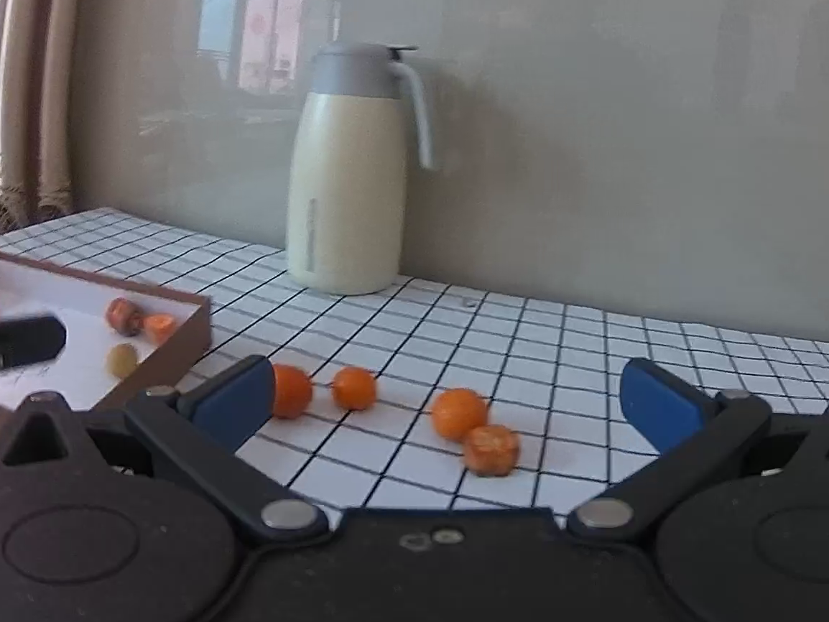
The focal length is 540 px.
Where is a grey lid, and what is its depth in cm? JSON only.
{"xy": [348, 69], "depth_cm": 53.7}
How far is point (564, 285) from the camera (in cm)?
64.3
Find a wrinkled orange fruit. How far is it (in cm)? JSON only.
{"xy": [292, 383], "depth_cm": 34.8}
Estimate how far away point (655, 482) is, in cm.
6.3
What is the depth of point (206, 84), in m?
0.714
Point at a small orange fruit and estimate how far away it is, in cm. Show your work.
Location: (460, 409)
Opposite edges: (434, 428), (480, 396)
Apparent span = √((480 - 434)² + (428 - 396)²) = 56 px
Real span ≈ 3.8 cm
Depth = focal length · real span / apparent span = 540 · 3.8 / 56 = 36.6 cm
